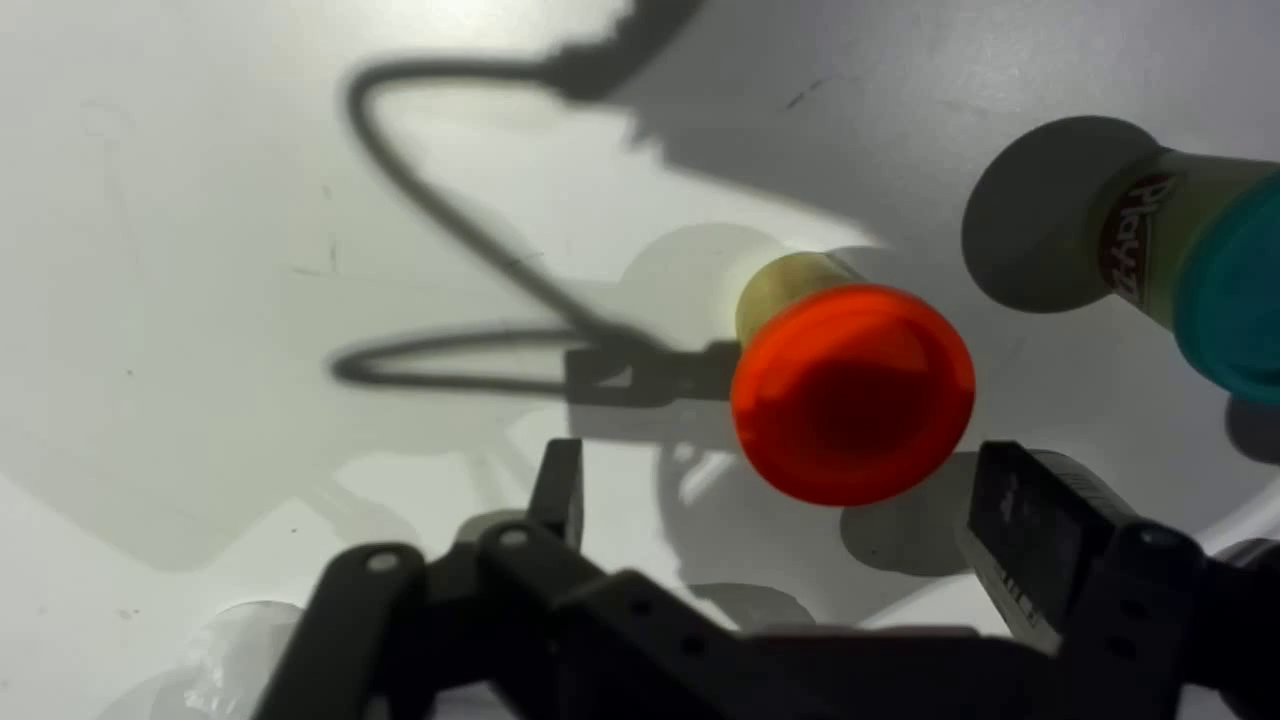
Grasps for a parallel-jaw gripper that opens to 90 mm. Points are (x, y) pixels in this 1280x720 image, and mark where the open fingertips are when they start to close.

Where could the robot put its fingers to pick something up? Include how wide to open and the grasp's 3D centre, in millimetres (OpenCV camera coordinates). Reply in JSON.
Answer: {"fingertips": [[692, 418], [955, 283]], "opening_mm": 69, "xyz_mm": [42, -2, 176]}

